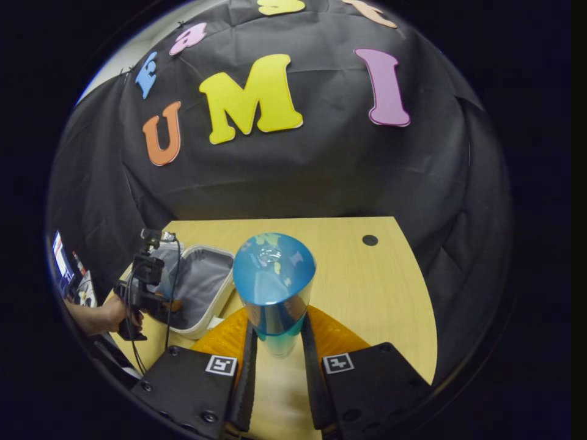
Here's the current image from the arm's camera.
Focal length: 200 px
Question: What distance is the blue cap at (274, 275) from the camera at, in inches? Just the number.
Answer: 3.0

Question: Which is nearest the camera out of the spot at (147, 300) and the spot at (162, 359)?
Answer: spot at (162, 359)

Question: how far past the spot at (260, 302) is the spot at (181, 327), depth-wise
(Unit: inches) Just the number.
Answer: 12.2

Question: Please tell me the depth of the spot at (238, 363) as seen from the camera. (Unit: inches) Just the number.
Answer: 2.6

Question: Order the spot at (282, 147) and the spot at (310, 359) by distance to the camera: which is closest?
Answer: spot at (310, 359)

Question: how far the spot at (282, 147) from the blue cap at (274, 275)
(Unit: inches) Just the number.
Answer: 26.4

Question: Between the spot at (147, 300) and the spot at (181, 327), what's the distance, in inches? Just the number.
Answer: 6.3

